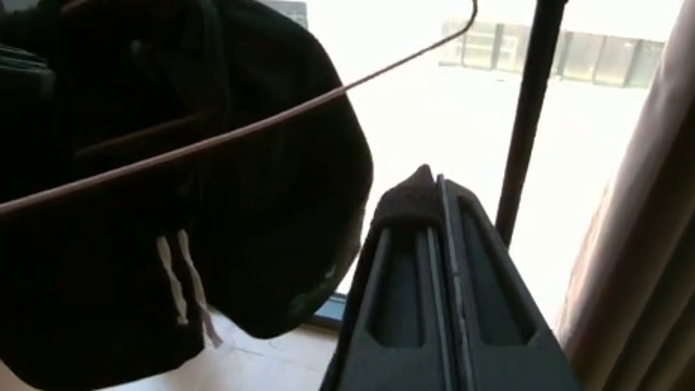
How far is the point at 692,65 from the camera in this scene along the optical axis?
580mm

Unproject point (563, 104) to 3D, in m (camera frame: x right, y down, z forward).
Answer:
(0.432, -0.181, 0.926)

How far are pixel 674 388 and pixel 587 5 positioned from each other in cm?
75.8

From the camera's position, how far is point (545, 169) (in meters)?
1.031

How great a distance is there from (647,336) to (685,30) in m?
0.568

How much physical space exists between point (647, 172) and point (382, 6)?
1.869 ft

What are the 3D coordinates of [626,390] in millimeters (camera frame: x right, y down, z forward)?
(585, 407, 932)

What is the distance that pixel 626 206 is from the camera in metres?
0.739

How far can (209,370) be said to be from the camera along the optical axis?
1375mm

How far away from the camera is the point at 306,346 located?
1431 millimetres

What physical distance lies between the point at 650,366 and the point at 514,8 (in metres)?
0.745

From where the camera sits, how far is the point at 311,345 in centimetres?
143.5

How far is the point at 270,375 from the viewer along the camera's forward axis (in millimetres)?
1357

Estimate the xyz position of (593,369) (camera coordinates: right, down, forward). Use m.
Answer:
(0.523, 0.368, 0.955)

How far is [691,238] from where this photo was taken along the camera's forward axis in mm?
718

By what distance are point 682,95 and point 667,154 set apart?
91 millimetres

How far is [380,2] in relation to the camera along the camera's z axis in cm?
94.5
